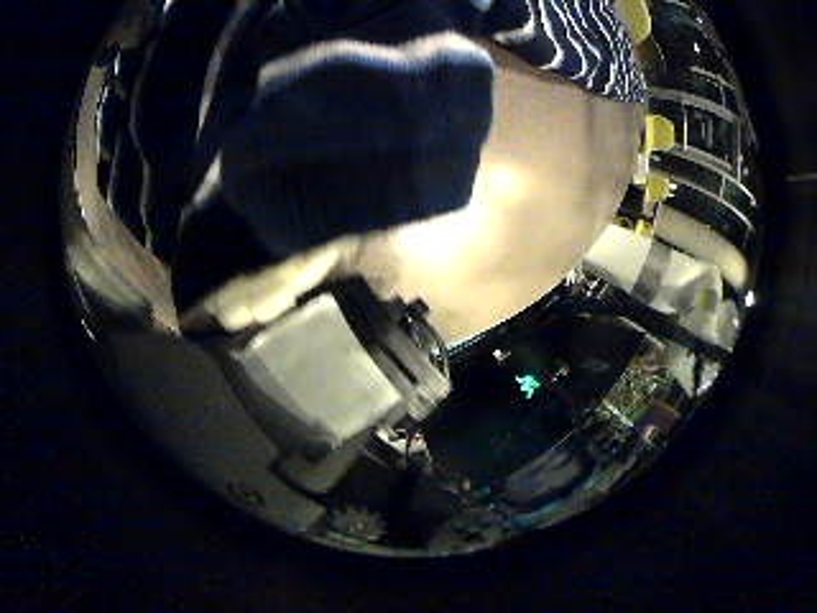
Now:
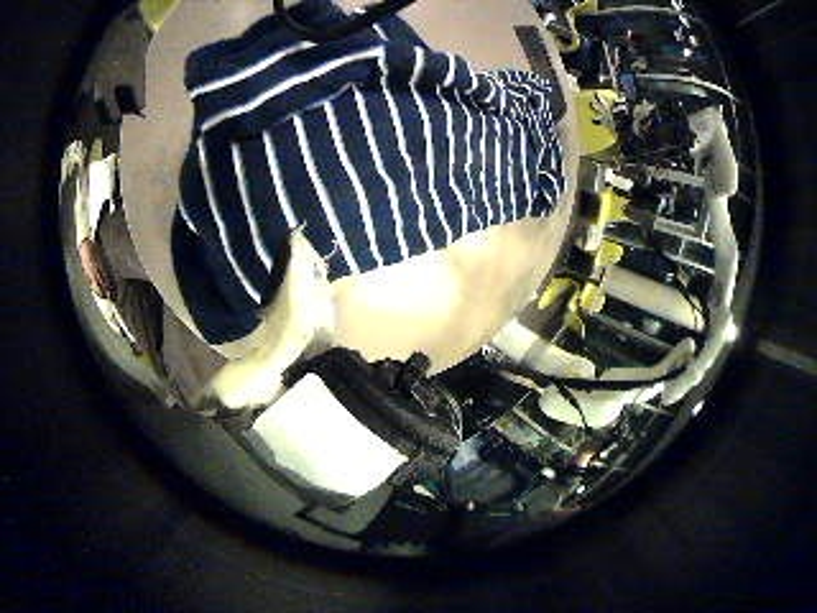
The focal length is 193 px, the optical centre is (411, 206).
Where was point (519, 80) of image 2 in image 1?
out of view
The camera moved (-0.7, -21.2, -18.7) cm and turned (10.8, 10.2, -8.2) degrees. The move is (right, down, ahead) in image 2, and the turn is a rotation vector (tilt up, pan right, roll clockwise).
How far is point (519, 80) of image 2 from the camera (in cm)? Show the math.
Match in image 1: out of view, so can't triangulate
Estimated depth ~ 24.7 cm
